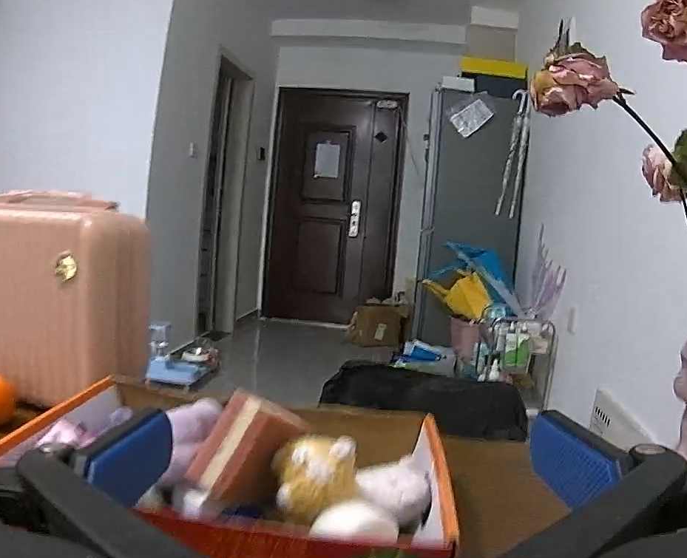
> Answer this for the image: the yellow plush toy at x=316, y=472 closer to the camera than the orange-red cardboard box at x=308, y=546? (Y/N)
N
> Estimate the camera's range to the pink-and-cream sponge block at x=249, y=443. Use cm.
Approximately 34.6 cm
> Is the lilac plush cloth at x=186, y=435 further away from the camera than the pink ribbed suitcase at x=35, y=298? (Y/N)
N
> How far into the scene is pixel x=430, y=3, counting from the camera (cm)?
Approximately 374.6 cm
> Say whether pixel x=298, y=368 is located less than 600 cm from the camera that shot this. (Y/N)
Y
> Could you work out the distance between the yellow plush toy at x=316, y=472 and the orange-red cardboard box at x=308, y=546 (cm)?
Approximately 5.8 cm
